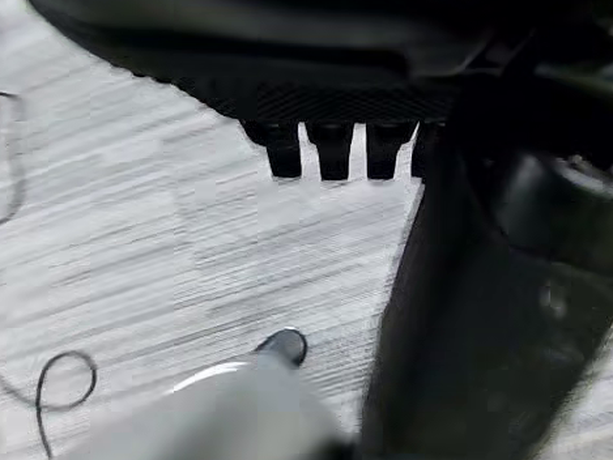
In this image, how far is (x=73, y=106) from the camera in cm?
74.3

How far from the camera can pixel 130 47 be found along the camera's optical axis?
6.5 centimetres

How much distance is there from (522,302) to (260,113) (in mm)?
61

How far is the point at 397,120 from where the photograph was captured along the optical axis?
83 mm

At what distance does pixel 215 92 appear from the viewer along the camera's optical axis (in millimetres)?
76

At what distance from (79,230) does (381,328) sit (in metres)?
0.749

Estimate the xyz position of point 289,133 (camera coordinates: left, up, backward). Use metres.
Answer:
(0.005, 0.030, -0.125)

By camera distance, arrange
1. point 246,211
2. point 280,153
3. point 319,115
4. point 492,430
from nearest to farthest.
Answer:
point 492,430
point 319,115
point 280,153
point 246,211

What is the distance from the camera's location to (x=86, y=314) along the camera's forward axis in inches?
27.63

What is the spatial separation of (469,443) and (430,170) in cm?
4.6

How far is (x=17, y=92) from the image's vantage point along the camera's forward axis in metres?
0.772

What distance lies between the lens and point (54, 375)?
2.316ft

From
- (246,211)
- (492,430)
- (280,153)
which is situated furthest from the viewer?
(246,211)

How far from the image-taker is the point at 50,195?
73.4 cm

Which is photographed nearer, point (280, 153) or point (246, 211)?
point (280, 153)

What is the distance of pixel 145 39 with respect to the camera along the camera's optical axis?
0.062 meters

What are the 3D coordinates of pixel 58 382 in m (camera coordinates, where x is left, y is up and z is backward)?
(0.398, -0.247, -0.703)

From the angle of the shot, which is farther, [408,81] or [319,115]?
[319,115]

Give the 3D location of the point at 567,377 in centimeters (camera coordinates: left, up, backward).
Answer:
(-3.6, -2.1, -5.1)

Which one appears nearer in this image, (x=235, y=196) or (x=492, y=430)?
(x=492, y=430)

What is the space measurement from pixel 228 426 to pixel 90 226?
0.610m

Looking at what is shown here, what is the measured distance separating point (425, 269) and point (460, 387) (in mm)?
20

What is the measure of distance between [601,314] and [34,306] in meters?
0.838
